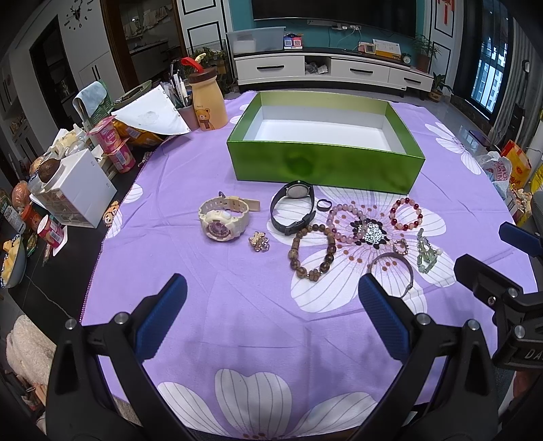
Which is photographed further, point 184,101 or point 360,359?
point 184,101

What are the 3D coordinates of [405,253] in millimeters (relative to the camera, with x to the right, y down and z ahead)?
(166, 48, 218)

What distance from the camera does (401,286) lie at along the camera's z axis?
7.81 inches

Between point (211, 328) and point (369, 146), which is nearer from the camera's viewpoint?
point (211, 328)

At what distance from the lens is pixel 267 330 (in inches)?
7.39

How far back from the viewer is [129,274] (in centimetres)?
23.2

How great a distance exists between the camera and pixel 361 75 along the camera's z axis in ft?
4.875

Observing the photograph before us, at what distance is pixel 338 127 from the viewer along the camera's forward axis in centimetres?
39.9

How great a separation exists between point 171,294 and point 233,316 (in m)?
0.131

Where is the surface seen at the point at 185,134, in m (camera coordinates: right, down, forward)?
(-0.202, -0.190, 0.436)

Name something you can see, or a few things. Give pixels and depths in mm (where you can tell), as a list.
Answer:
- empty green box (326, 166): 269 mm
- white box (76, 188)
- brown bead bracelet (310, 252)
- red bead bracelet (405, 212)
- black watch (294, 206): 282 mm
- gold brooch (259, 242): 241 mm

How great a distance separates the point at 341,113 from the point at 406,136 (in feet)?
0.531

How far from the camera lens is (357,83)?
5.205 ft

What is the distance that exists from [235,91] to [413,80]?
1.838m

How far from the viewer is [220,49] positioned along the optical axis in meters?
1.512

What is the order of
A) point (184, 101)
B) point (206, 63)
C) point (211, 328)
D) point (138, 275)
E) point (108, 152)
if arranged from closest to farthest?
point (211, 328), point (138, 275), point (108, 152), point (184, 101), point (206, 63)

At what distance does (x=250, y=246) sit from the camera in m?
0.250

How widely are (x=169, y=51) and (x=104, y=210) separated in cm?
380.9
